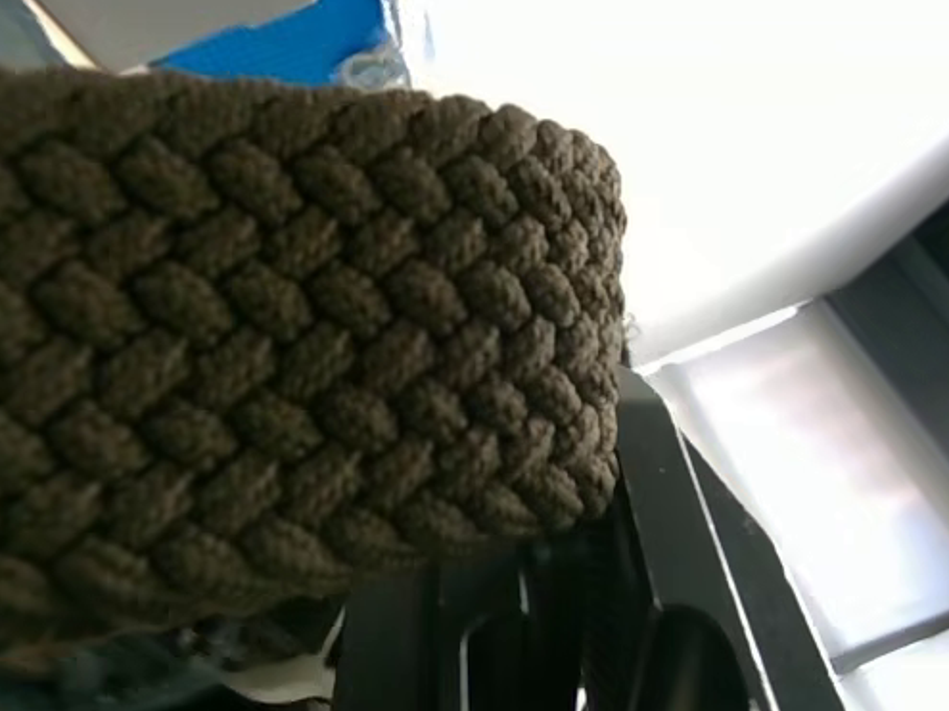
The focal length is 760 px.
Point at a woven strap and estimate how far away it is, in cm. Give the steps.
Position in the image: (234, 347)
Opposite edges: (243, 83), (243, 614)
Apparent size = 614 - 83 = 531 px
Actual size ≈ 4.1 cm
Distance from the camera = focal length × actual size / apparent size = 760 × 4.1 / 531 = 5.9 cm
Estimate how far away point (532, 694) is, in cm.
6.7
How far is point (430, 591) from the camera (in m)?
0.064
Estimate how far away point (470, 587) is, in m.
0.063
